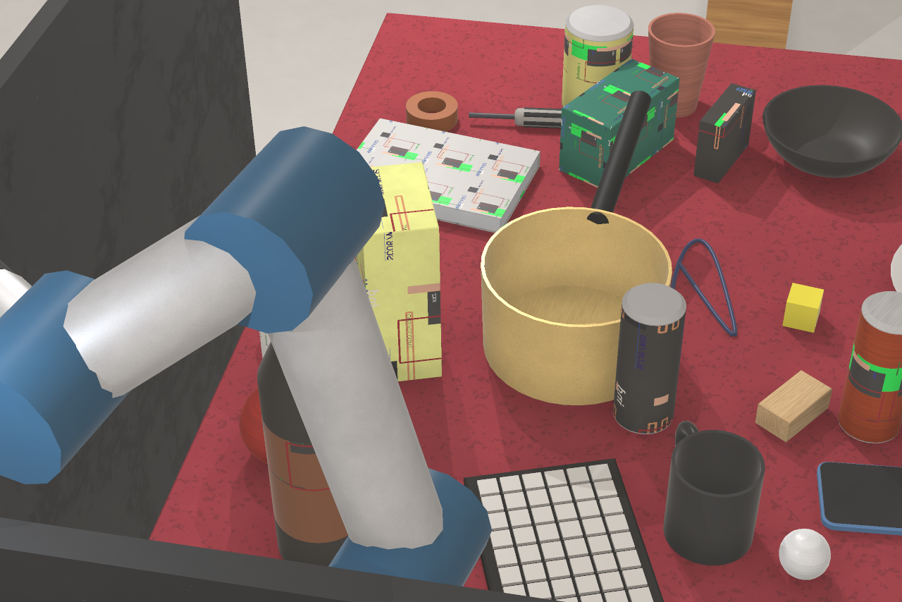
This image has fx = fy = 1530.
Prompt: Which object has the greater depth, the block at <793, 405> or the box at <604, 117>?
A) the box
B) the block
Response: A)

Prompt: Given the spot at pixel <438, 95> and the ball at <805, 554>, return the one closer to the camera.
A) the spot at pixel <438, 95>
B) the ball at <805, 554>
Response: B)

Prompt: Range to the spot at pixel <420, 249>?
A) 1.30 m
B) 3.99 m
C) 2.27 m
Response: A)

Prompt: What's the camera's distance to the spot at pixel <467, 468>?
A) 1.31 m
B) 0.72 m
Response: A)

